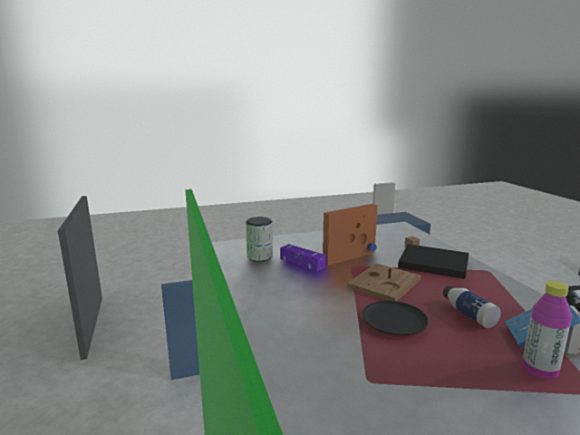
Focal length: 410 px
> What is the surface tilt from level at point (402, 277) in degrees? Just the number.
0
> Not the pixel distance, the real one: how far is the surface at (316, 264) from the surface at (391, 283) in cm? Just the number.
20
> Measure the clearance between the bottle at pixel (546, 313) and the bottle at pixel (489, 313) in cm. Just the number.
10
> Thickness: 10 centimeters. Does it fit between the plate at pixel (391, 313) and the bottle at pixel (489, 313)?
Nope
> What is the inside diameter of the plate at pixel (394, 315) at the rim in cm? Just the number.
13
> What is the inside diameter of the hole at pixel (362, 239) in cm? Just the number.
4
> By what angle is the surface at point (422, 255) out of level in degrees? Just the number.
0
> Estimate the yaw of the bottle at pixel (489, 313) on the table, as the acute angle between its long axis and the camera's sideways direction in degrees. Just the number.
68
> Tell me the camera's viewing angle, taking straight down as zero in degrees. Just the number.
73
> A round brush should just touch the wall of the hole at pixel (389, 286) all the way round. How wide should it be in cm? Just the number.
5
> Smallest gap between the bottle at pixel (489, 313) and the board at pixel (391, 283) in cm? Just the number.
8
